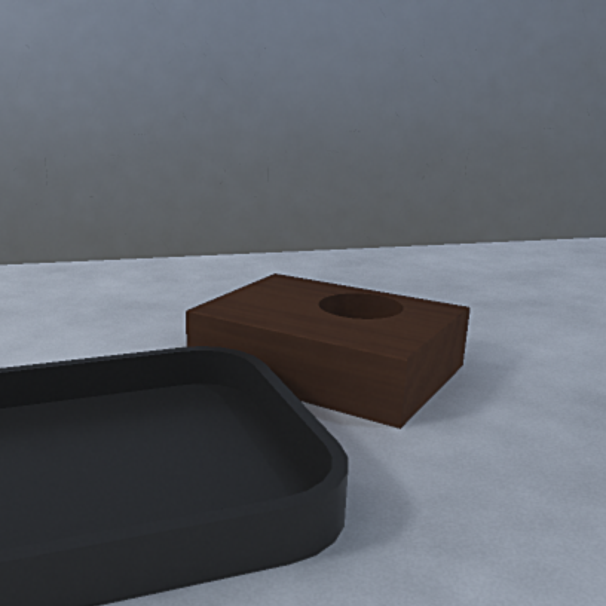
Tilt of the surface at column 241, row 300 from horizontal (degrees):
0
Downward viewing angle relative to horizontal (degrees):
17
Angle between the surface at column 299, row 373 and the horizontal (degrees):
90
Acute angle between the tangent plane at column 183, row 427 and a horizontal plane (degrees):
0
